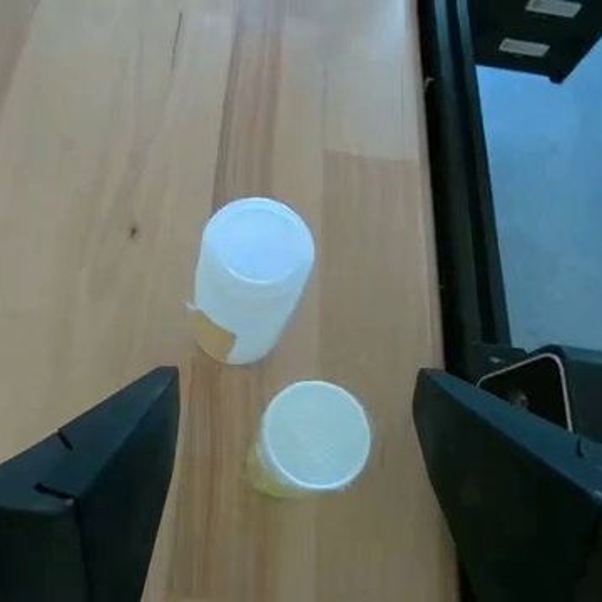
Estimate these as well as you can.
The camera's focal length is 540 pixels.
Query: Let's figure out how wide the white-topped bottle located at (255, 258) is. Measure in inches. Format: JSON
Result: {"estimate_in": 1.2}
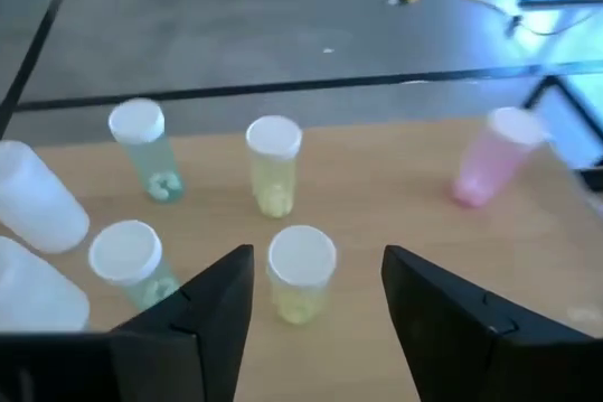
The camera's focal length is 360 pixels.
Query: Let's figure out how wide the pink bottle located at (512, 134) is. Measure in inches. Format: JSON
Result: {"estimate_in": 1.2}
